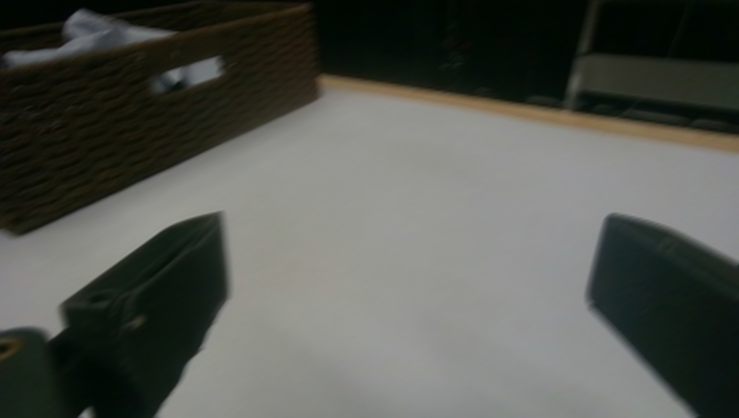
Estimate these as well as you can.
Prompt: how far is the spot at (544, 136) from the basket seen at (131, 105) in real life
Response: 40.9 cm.

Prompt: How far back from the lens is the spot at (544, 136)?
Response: 40.1 cm.

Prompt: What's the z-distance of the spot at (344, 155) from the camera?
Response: 39.2 cm.

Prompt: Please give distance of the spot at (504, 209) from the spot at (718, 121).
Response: 197.7 cm.

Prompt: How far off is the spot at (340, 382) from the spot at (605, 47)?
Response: 180.1 cm.

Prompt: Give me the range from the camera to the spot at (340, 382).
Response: 19.0 cm.

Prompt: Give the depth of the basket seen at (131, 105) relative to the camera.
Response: 34.7 cm.

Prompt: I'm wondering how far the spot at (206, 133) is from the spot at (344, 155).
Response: 15.7 cm.

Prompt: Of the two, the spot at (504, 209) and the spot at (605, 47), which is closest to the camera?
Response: The spot at (504, 209).

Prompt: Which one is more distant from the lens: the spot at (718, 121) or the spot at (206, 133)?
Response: The spot at (718, 121).

